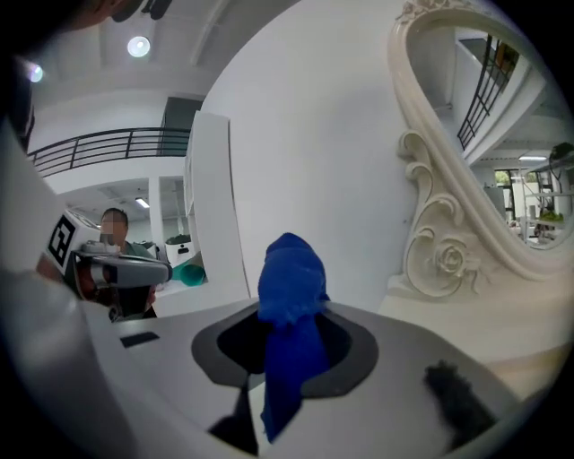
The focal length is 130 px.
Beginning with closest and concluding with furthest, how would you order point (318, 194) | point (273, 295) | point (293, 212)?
point (273, 295), point (318, 194), point (293, 212)

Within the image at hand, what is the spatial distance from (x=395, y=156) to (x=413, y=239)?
0.18 meters

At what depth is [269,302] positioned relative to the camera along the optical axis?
79mm

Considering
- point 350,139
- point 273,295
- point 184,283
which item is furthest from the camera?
point 184,283

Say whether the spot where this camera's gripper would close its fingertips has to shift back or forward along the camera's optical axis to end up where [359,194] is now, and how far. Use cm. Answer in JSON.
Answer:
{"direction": "forward", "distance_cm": 19.1}

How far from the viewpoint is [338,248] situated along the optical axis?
0.36 meters

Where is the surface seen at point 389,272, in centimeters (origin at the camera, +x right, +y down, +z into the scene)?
(23.3, 9.6, 26.3)

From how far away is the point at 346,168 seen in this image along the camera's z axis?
0.31 metres

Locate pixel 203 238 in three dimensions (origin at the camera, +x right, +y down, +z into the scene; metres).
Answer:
(-0.498, 0.044, 0.709)

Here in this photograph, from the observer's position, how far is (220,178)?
0.78m

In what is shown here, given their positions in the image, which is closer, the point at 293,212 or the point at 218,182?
the point at 293,212

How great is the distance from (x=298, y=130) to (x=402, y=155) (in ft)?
1.09

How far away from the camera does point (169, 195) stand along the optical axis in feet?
9.86

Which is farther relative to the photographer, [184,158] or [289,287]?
[184,158]

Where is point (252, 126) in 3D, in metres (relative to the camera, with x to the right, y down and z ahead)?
(-0.188, -0.543, 0.586)

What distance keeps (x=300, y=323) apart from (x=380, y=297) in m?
0.32

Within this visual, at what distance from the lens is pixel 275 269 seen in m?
0.10

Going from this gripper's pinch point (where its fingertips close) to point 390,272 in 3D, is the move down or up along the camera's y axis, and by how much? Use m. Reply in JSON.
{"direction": "down", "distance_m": 0.043}

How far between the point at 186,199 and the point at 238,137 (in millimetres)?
895

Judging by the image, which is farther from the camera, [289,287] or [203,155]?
[203,155]

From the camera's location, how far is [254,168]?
617 millimetres

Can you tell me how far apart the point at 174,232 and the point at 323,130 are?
4.69m

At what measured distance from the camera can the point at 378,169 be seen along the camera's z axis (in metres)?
0.26

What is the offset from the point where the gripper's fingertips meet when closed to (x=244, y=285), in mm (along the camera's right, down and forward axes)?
(-300, 323, 767)

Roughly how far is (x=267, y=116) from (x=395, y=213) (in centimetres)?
62.2

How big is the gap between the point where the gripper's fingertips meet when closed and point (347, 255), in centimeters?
28.6

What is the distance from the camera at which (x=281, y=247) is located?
0.11 m
